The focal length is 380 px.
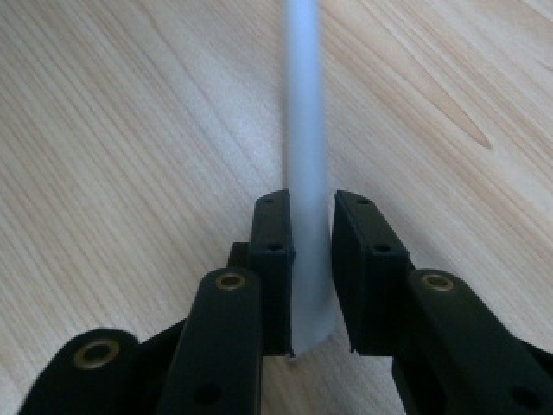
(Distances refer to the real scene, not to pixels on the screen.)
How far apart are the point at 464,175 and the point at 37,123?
13.8cm

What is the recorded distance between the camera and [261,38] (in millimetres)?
133

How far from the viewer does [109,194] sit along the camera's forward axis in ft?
0.362

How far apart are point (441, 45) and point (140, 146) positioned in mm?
117

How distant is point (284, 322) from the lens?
0.250 ft

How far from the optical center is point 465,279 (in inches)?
4.61

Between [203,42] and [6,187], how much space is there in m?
0.077

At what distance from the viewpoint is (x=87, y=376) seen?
0.054 metres

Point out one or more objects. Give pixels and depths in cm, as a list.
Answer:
- table [38, 130]: 11.3 cm
- white straw-like stick [306, 130]: 11.4 cm

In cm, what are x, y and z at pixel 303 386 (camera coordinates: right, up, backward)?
(0.7, -4.9, -10.2)

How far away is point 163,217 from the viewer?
11.1 cm

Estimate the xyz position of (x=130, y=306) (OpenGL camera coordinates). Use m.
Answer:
(-0.040, -0.027, -0.102)

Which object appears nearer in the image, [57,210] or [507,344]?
[507,344]

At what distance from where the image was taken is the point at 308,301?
0.092 metres

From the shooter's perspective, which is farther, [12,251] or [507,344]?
[12,251]

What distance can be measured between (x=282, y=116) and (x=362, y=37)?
0.048 meters

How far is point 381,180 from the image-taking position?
12.3 centimetres

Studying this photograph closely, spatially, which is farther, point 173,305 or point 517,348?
point 173,305
